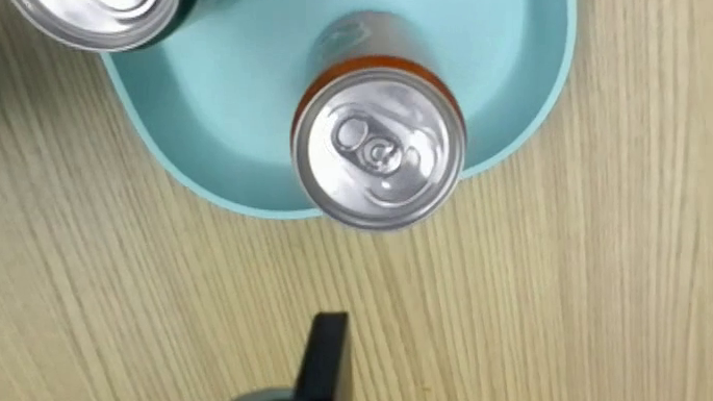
Measured from the camera, the pale wood-grain counter at (677, 148) sits behind the point at (304, 114) by 12.6 cm.
For the point at (92, 26) versus the point at (228, 165), closer to the camera is the point at (92, 26).
The distance between the lens and the point at (87, 116) is 35.0 cm.
Relative to the camera, the point at (587, 0) sits at a depth of 33.0 cm.
The point at (527, 270) appears at a camera distance of 37.3 cm.
The camera sees the point at (259, 138) at a depth of 35.0 cm.
